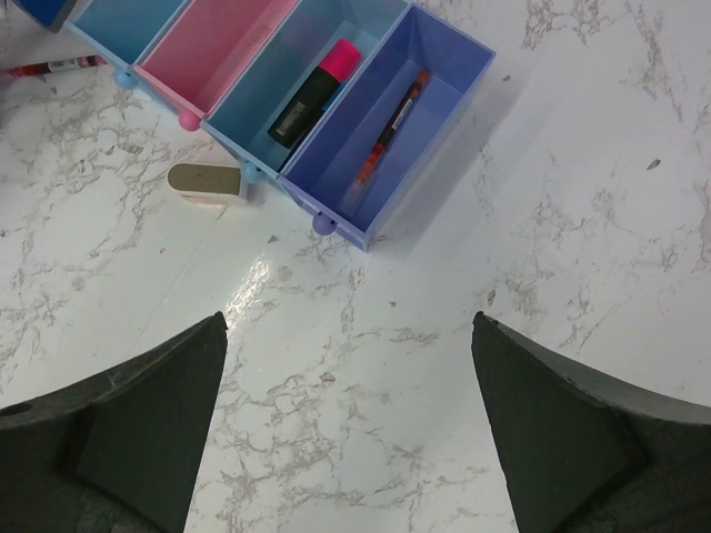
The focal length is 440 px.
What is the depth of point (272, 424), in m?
0.362
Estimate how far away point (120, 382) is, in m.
0.090
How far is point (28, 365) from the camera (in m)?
0.391
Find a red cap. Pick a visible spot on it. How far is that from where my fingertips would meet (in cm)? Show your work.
Where the fingertips would meet: at (348, 328), depth: about 14.9 cm
Red cap: at (344, 56), depth: about 37.4 cm
Forward = object depth - fingertip depth = 37.4 - 14.9 = 22.5 cm
Right of the fingertips: about -0.6 cm
Down from the fingertips: about -20.4 cm
Distance = sqrt(forward^2 + right^2 + down^2) = sqrt(22.5^2 + (-0.6)^2 + (-20.4)^2) = 30.4 cm
